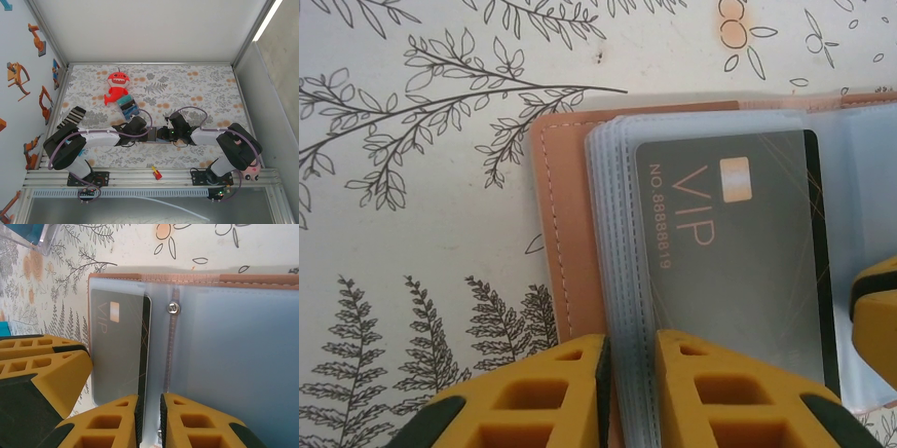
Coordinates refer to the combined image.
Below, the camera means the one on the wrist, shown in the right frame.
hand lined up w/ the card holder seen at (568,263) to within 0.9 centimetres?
no
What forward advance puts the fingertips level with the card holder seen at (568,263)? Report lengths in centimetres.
1.3 centimetres
